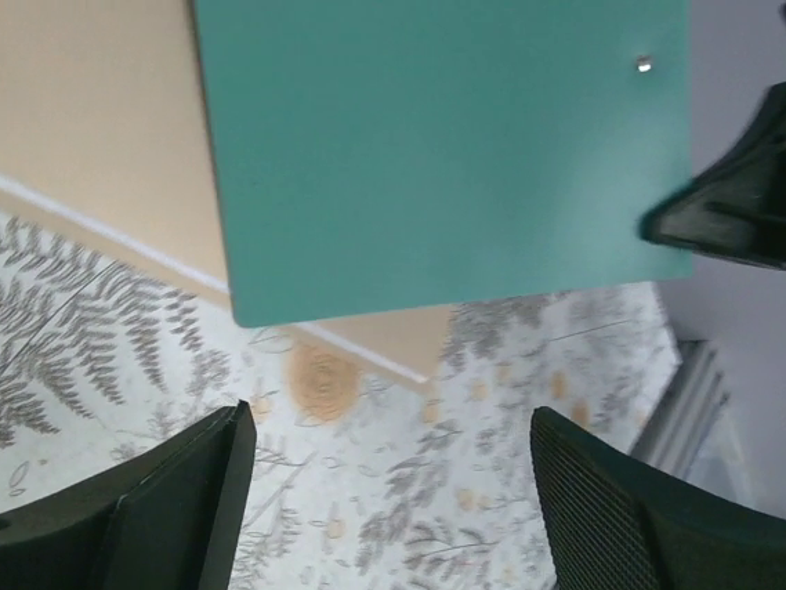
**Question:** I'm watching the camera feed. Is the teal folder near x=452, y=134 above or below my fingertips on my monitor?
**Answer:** Above

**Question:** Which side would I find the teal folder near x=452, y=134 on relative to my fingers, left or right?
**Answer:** Right

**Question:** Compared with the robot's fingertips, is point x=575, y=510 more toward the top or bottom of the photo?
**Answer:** Bottom

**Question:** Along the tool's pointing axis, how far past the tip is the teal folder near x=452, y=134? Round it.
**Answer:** 7in

